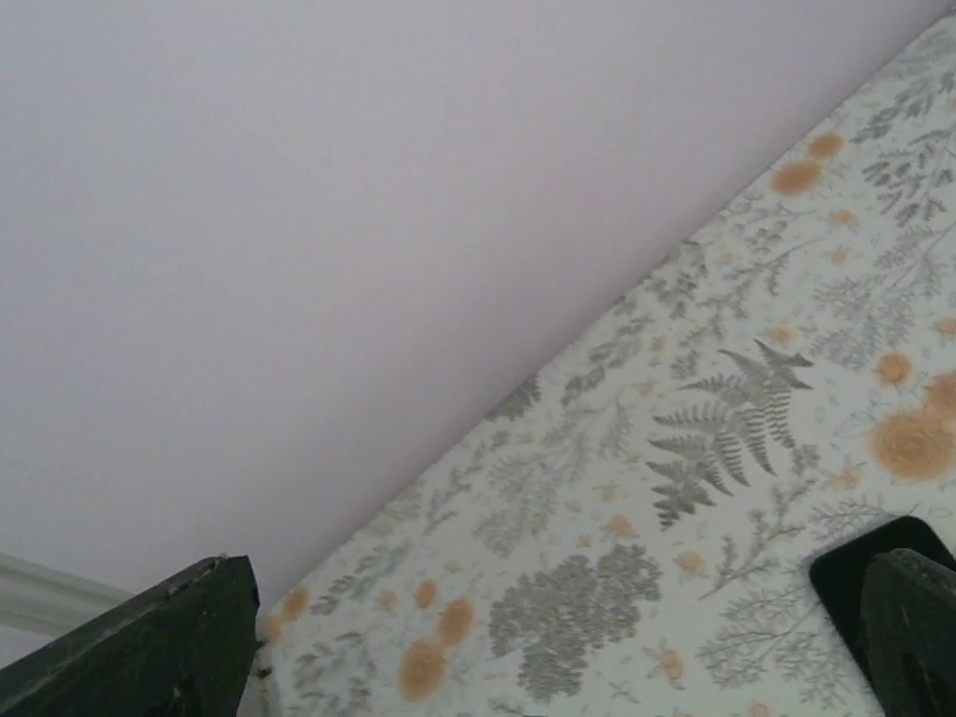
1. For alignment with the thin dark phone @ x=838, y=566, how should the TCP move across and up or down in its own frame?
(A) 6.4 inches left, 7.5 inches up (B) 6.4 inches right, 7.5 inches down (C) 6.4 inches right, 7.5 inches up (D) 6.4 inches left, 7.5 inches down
B
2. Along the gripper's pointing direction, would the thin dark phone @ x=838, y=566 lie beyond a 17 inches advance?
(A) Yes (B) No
B
